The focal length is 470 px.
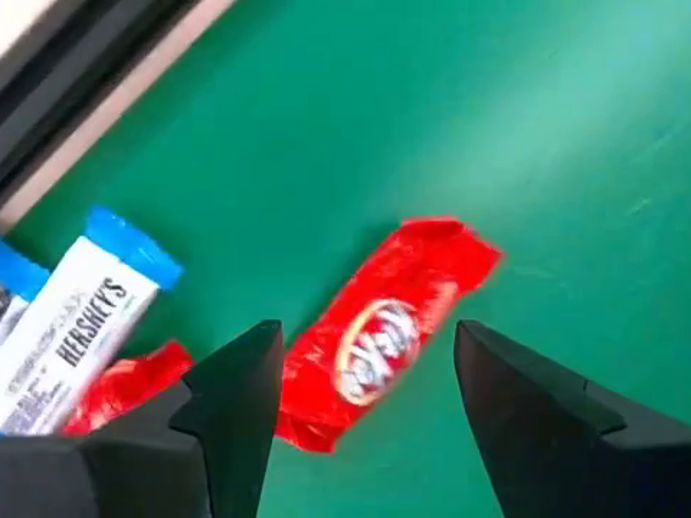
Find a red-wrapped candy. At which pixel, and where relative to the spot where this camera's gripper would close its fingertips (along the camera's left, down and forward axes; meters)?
(382, 331), offset (-0.004, 0.002, 0.033)

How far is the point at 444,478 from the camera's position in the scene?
0.563 feet

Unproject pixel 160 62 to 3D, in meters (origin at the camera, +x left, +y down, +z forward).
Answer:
(0.060, -0.064, 0.149)

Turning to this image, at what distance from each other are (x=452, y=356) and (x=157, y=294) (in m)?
0.105

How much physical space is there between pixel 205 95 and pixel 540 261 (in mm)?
127

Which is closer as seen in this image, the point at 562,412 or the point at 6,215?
the point at 562,412

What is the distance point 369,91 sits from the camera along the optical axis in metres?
0.155

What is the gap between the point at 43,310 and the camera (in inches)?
5.70

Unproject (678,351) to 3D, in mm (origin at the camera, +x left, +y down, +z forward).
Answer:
(-120, 34, 170)

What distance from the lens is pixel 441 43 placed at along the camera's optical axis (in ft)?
0.506

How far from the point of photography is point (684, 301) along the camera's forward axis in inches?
6.63

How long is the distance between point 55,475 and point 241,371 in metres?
0.042

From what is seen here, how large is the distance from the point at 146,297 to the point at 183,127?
57mm

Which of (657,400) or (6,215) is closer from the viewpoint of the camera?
(6,215)

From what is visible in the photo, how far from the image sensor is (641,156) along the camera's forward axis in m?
0.161

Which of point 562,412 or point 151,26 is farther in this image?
point 151,26

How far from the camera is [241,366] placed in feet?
0.258

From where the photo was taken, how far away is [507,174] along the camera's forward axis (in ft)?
0.524
